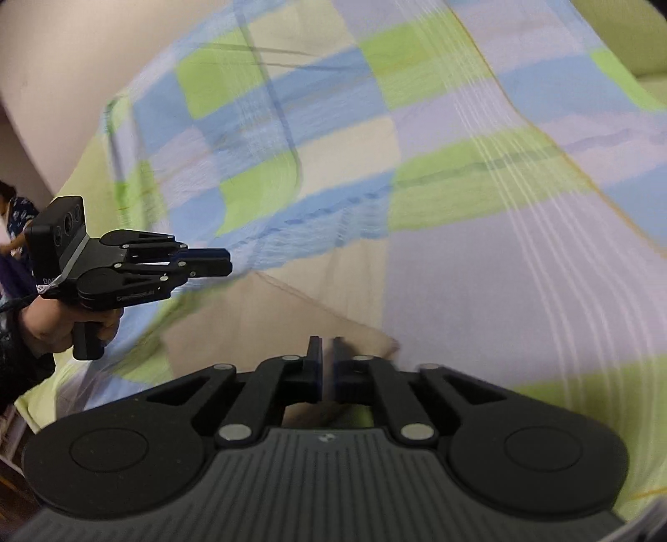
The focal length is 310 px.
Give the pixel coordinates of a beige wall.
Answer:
(63, 62)

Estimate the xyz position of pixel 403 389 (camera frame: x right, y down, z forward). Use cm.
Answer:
(1.9, 3.0, 7.8)

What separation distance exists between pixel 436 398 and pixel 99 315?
0.28 m

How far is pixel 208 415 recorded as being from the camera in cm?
6.7

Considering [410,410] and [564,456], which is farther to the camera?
[410,410]

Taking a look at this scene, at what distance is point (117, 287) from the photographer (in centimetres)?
19.6

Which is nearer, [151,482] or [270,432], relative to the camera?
[151,482]

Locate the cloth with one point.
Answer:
[259, 324]

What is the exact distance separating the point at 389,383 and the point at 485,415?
0.03 meters

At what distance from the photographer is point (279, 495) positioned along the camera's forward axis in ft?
0.14

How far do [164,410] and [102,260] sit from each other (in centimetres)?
22.5

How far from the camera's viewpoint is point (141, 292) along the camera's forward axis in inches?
8.12

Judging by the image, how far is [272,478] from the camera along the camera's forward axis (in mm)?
45

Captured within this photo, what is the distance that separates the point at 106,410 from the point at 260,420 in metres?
0.04

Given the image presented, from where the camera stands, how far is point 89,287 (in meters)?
0.19

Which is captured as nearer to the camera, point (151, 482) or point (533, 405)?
point (151, 482)

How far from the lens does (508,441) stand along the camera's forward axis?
0.165 ft

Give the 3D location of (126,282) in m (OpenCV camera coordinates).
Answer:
(-0.162, 0.003, 0.207)

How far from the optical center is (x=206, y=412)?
0.220ft
